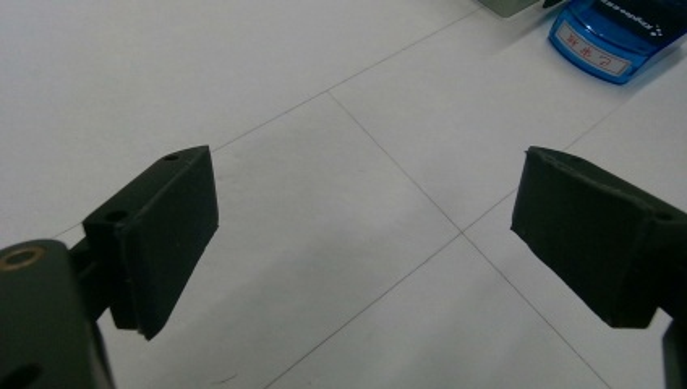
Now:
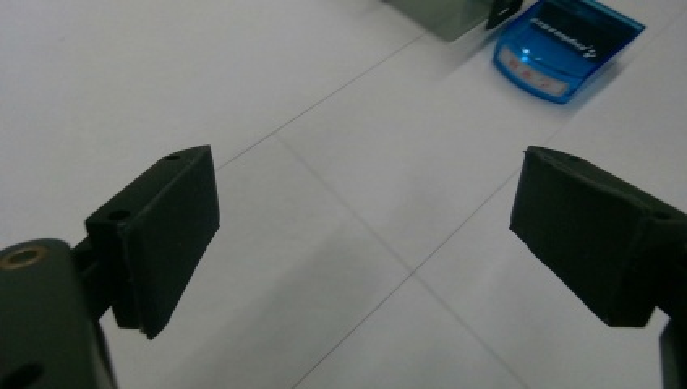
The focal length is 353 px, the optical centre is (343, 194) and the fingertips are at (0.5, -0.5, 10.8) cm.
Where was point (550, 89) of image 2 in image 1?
[609, 68]
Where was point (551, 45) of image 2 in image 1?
[615, 22]
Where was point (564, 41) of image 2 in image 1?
[630, 18]
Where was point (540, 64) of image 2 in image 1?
[602, 40]
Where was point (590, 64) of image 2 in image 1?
[656, 42]
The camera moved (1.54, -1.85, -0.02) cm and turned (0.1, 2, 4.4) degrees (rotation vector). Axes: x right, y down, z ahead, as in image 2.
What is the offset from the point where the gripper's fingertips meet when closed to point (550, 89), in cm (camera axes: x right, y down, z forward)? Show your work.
In image 1: (609, 68)
Lens distortion: small
Corrected for the turn = (609, 68) rotated by (-0.1, -2, -4.4) degrees = (580, 53)
Parallax in y = 53 - 89 = -36 px
Pixels from centre = 53 - 194 = -141 px
Depth = (focal length * move down - pixels from centre * move ahead) / parallax = (353 * (-1.85) - (-141) * (-0.02)) / (-36) = (-653.05 - 2.82) / (-36) = -655.87 / (-36) = 18.2 cm
Right of the camera: about 10.8 cm
Down from the camera: about -5.5 cm
Offset = (right, down, depth) - fingertips = (10.8, -5.5, 18.2) - (0.5, -0.5, 10.8) = (10.3, -5.0, 7.4) cm
If I closed now, would that point be between the fingertips? no
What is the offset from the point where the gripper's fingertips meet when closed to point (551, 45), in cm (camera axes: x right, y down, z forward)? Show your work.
In image 1: (615, 22)
Lens distortion: small
Corrected for the turn = (615, 22) rotated by (-0.1, -2, -4.4) degrees = (582, 8)
Parallax in y = 8 - 45 = -37 px
Pixels from centre = 8 - 194 = -186 px
Depth = (focal length * move down - pixels from centre * move ahead) / parallax = (353 * (-1.85) - (-186) * (-0.02)) / (-37) = (-653.05 - 3.72) / (-37) = -656.77 / (-37) = 17.8 cm
Right of the camera = (x - centre x) * depth / focal length = (551 - 343) * 17.8 / 353 = 10.5 cm
Down from the camera = (y - centre y) * depth / focal length = (45 - 194) * 17.8 / 353 = -7.5 cm
Offset = (right, down, depth) - fingertips = (10.5, -7.5, 17.8) - (0.5, -0.5, 10.8) = (10.0, -7.0, 7.0) cm
If I closed now, would that point be between the fingertips? no
